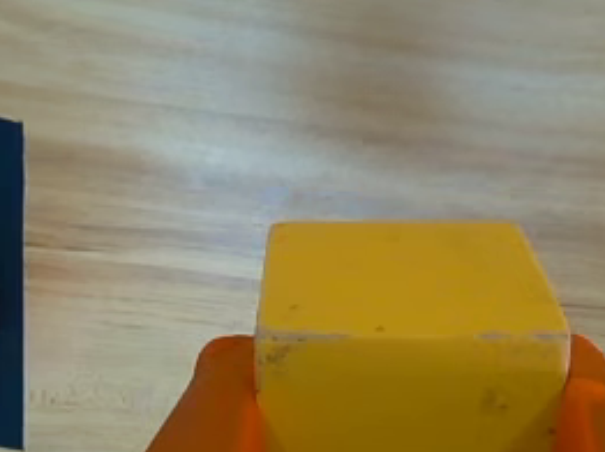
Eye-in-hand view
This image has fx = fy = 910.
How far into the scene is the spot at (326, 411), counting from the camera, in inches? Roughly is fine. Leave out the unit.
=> 5
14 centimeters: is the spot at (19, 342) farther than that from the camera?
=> yes
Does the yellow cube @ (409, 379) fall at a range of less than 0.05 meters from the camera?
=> no
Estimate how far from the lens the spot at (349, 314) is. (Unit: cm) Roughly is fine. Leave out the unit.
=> 12
